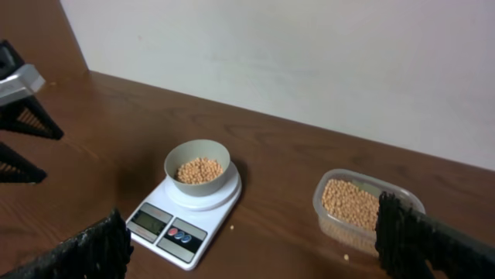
**Question:** Find the left/right offset of the bowl at x=198, y=148 relative to the tips of the gripper. Use centimetres.
**Answer:** Left by 9.7 centimeters.

**Question:** How far are the fingers' ends from the scale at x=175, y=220 (centimetres)?
**Answer:** 37.6 centimeters.

**Question:** Distance from the jaw tips to the bowl at x=198, y=148 along the approach axis (centimetres)?
**Answer:** 38.0 centimeters.

